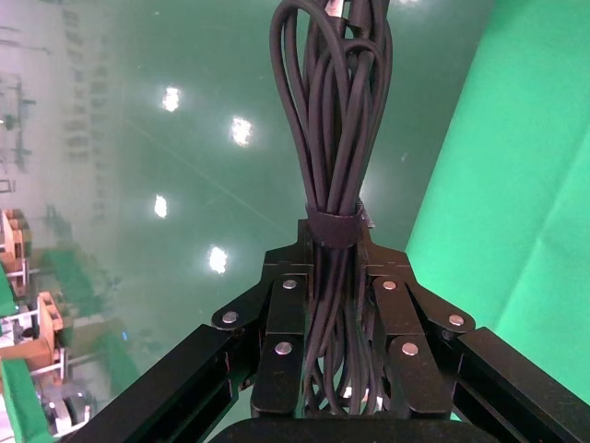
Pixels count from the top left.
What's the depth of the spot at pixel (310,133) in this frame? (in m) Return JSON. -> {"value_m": 0.138}
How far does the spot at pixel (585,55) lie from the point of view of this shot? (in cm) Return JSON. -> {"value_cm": 30.2}
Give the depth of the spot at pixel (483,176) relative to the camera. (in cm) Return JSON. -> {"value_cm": 37.0}
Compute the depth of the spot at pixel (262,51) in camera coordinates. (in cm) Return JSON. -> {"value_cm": 56.4}
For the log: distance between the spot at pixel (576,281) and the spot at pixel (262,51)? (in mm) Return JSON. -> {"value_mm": 469}
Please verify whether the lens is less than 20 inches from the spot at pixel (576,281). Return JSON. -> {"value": true}
